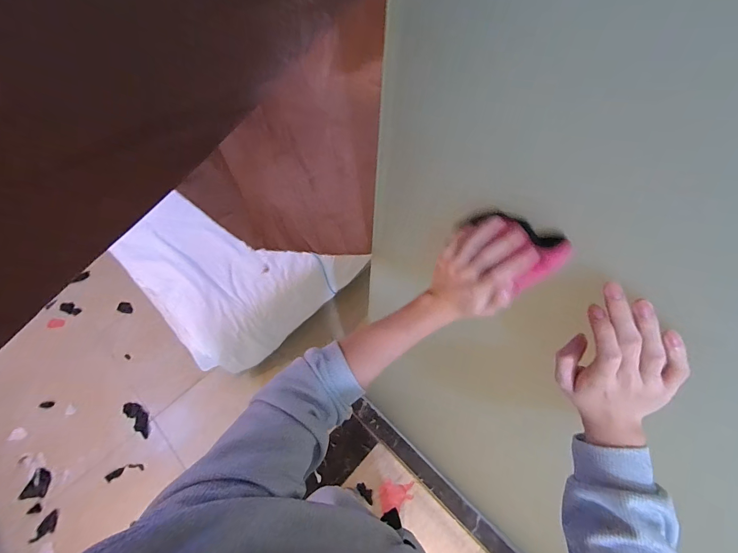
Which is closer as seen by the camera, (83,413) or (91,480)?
(91,480)

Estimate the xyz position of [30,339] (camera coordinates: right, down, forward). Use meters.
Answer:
(-1.451, 0.269, 1.418)

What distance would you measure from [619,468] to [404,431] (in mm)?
1121

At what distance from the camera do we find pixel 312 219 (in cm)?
49.6

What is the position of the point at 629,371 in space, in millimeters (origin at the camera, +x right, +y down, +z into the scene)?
(231, 84, 293)

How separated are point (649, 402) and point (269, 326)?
117.2 cm

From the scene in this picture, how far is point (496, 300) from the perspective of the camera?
383 mm

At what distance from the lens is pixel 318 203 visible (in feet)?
1.660

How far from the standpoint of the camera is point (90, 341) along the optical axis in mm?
1531

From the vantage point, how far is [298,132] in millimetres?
457

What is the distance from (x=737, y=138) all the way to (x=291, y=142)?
28.68 inches

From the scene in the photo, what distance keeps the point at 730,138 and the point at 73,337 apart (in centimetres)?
224.3

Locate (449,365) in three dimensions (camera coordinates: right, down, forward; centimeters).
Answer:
(32.1, 35.5, 132.1)

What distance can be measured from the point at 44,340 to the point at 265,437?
1742 millimetres

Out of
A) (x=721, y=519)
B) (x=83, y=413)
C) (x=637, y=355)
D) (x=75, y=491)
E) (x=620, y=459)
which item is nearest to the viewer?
(x=637, y=355)

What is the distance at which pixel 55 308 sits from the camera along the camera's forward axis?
150.3cm

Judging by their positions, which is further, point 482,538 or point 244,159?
point 482,538

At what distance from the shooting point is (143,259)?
126.5 cm

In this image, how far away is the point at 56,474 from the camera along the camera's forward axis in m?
1.204

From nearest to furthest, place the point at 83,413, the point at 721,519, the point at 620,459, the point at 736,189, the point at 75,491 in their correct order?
the point at 620,459
the point at 736,189
the point at 721,519
the point at 75,491
the point at 83,413

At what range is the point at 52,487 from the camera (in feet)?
3.881

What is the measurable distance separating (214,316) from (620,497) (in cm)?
114.6

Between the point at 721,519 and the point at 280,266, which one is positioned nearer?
the point at 721,519
